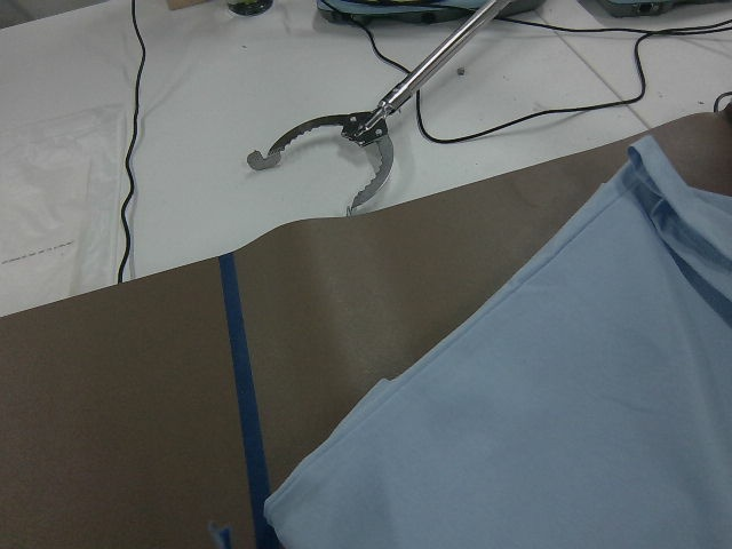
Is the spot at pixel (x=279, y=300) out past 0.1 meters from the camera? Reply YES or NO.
YES.

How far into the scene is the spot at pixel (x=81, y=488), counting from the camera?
Approx. 0.273 meters.

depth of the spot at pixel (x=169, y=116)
Approx. 0.639 meters.

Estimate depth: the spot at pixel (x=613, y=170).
Approx. 0.360 meters.

